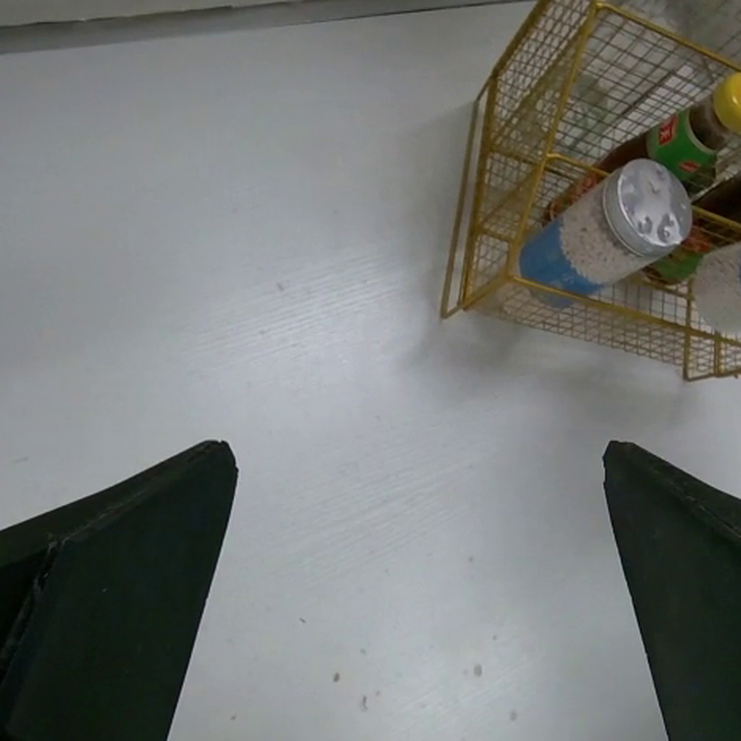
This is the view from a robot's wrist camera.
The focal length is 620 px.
Could you tell me the width of the short white blue-labelled bottle seen at (632, 220), in cm? Write numbers in words.

Five centimetres

What is the direct line distance between the yellow-green cap seen at (738, 98) and the short white blue-labelled bottle seen at (632, 220), in cm? Write numbers in words.

Nine centimetres

